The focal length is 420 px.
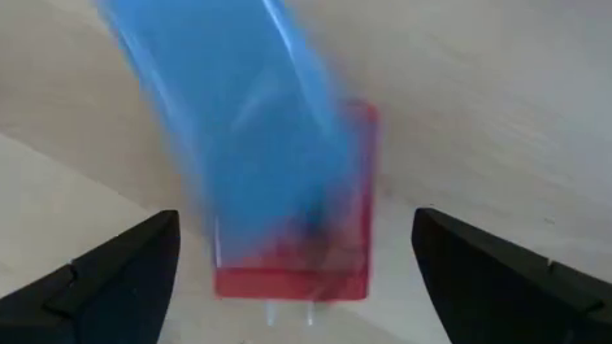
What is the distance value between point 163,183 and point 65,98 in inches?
1.64

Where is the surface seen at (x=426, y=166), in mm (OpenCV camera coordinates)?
(38, -2, 140)

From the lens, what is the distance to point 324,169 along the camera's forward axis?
13.6cm

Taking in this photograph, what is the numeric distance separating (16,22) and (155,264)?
0.094 meters

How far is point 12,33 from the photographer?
12.1 centimetres

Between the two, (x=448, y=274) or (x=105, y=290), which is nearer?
(x=105, y=290)

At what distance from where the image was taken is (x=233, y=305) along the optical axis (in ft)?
0.503

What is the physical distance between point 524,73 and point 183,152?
108 mm

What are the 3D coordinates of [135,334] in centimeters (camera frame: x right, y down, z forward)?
(-3.2, 3.1, 7.8)

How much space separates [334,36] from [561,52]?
67 millimetres

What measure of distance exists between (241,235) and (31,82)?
0.084 m

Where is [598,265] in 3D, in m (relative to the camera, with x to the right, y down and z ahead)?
(0.098, 0.031, 0.153)

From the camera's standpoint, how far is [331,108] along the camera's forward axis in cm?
13.2

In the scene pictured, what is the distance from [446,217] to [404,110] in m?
0.043

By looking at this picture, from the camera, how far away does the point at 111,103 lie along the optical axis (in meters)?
0.129

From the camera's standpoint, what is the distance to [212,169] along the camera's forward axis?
134mm

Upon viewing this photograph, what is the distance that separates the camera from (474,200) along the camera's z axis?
144mm

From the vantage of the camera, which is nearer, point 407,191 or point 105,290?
point 105,290

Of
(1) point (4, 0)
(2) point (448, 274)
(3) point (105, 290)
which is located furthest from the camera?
(1) point (4, 0)

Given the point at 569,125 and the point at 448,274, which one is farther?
the point at 569,125

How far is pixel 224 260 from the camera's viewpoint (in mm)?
143

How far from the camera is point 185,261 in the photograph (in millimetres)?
147

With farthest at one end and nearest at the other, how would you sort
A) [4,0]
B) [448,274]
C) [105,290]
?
[4,0], [448,274], [105,290]
